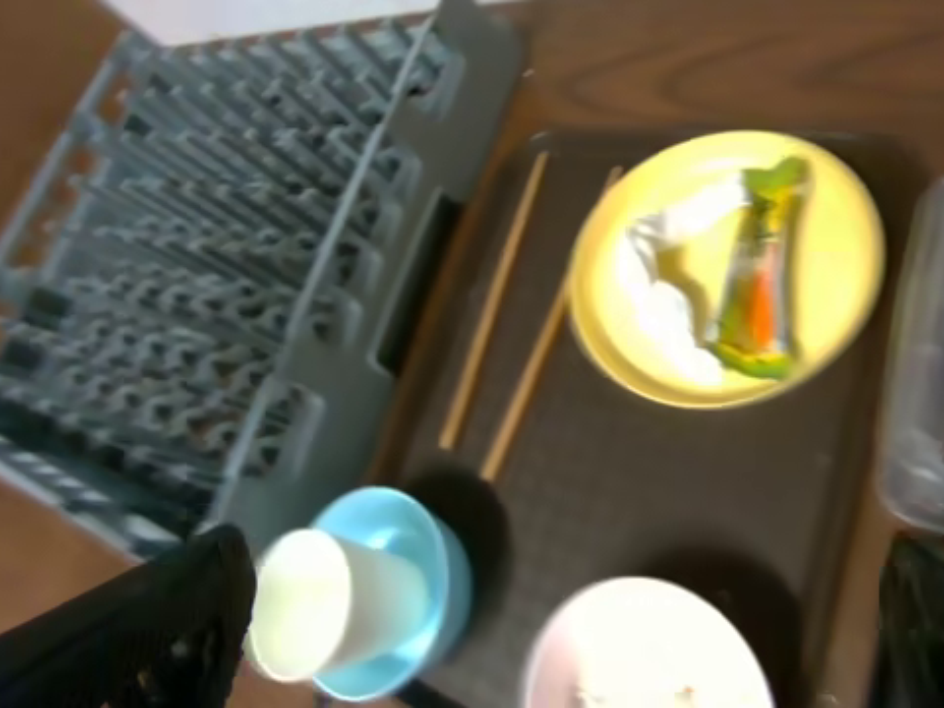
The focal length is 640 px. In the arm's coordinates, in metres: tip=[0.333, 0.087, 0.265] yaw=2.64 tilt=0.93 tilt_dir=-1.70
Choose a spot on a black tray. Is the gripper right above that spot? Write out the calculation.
Black tray: pixel (693, 498)
Spot straight below the gripper: (796, 616)
Offset right in the picture ≈ -0.047 m
Offset up in the picture ≈ 0.062 m
Picture right, in the arm's axes = (cos(yaw), sin(yaw)) = (cos(2.64), sin(2.64)) = (-0.877, 0.481)
Picture up, in the arm's axes = (-sin(yaw), cos(yaw)) = (-0.481, -0.877)
Move = offset right × picture right + offset up × picture up = -0.047 × (-0.877, 0.481) + 0.062 × (-0.481, -0.877) = (0.011, -0.077) m
Goal = tip + move = (0.333, 0.087) + (0.011, -0.077) = (0.344, 0.010) m
Length of the move = √(0.011² + (-0.077)²) = 0.078 m
Lined up (within 0.02 m)? 0.078 ≥ 0.02, so no
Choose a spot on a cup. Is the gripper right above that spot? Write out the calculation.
Cup: pixel (343, 592)
Spot straight below the gripper: (796, 616)
Offset right in the picture ≈ -0.213 m
Offset up in the picture ≈ 0.011 m
Picture right, in the arm's axes = (cos(yaw), sin(yaw)) = (cos(2.64), sin(2.64)) = (-0.877, 0.481)
Picture up, in the arm's axes = (-sin(yaw), cos(yaw)) = (-0.481, -0.877)
Move = offset right × picture right + offset up × picture up = -0.213 × (-0.877, 0.481) + 0.011 × (-0.481, -0.877) = (0.182, -0.112) m
Goal = tip + move = (0.333, 0.087) + (0.182, -0.112) = (0.515, -0.025) m
Length of the move = √(0.182² + (-0.112)²) = 0.214 m
Lined up (within 0.02 m)? 0.214 ≥ 0.02, so no
